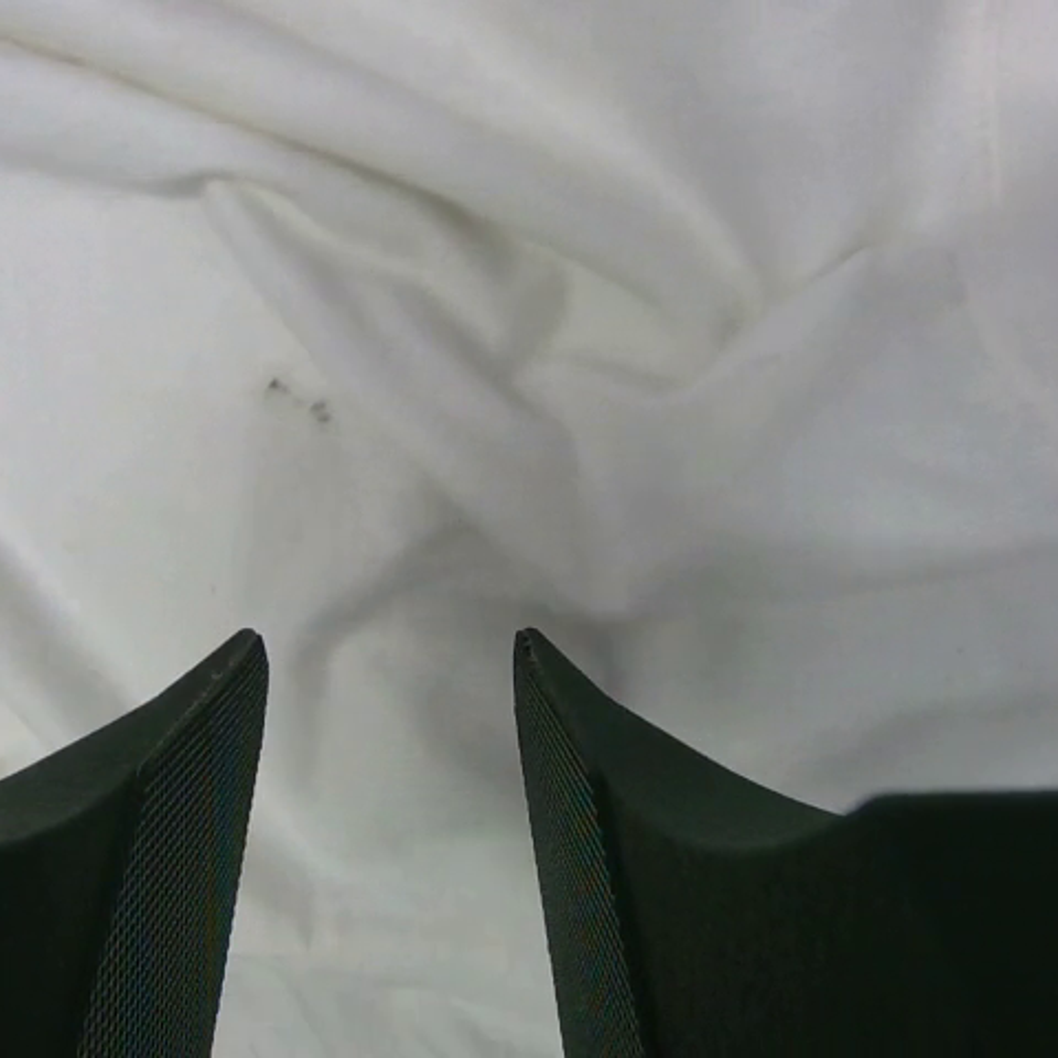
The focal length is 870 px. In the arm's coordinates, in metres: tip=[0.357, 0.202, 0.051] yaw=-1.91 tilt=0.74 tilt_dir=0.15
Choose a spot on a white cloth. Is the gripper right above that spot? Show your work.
White cloth: at (382, 331)
Where the gripper would land: (456, 592)
Error right in the picture: about -0.015 m
Error up in the picture: about 0.053 m
Picture right, in the arm's axes = (cos(yaw), sin(yaw)) = (cos(-1.91), sin(-1.91)) = (-0.333, -0.943)
Picture up, in the arm's axes = (-sin(yaw), cos(yaw)) = (0.943, -0.333)
Move = error right * picture right + error up * picture up = -0.015 * (-0.333, -0.943) + 0.053 * (0.943, -0.333) = (0.055, -0.004) m
Goal = tip + move = (0.357, 0.202) + (0.055, -0.004) = (0.412, 0.198) m
Distance to move = sqrt(0.055^2 + (-0.004)^2) = 0.055 m
Lined up (within 0.02 m)? 0.055 >= 0.02, so no
